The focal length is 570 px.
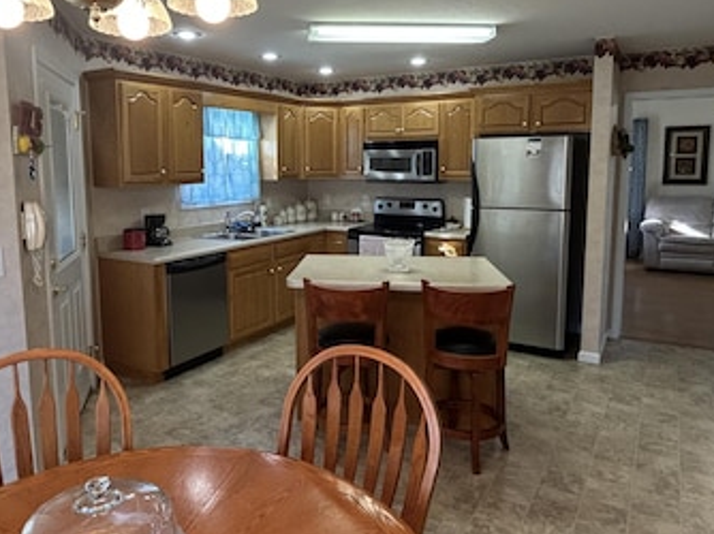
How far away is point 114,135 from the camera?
3623mm

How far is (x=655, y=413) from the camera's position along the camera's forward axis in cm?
354

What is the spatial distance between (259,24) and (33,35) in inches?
50.7

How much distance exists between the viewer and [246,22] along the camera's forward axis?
10.6ft

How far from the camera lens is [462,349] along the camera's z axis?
288 centimetres

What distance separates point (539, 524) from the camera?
2473mm

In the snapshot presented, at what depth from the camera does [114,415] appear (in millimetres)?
3431

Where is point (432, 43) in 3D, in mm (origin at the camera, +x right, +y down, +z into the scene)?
(487, -1493, 3738)

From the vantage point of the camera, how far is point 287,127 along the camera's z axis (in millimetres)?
5194

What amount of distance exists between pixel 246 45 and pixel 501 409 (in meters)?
2.86

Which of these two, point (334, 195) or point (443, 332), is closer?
point (443, 332)

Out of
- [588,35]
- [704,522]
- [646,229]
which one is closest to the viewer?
[704,522]

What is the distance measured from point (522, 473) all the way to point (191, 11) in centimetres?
254

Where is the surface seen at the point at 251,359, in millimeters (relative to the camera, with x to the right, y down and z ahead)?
(-814, 679, 4304)

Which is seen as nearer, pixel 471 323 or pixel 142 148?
pixel 471 323

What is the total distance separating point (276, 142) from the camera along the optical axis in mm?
5144

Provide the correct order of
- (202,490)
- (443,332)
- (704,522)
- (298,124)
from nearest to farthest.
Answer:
(202,490) < (704,522) < (443,332) < (298,124)

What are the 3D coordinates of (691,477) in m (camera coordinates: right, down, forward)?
(1.54, 0.97, 2.87)

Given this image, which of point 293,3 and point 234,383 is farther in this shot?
point 234,383

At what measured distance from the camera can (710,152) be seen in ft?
25.8

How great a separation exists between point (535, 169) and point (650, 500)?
7.71 ft

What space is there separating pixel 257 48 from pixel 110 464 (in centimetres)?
326

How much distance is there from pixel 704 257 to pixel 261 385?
5.82m
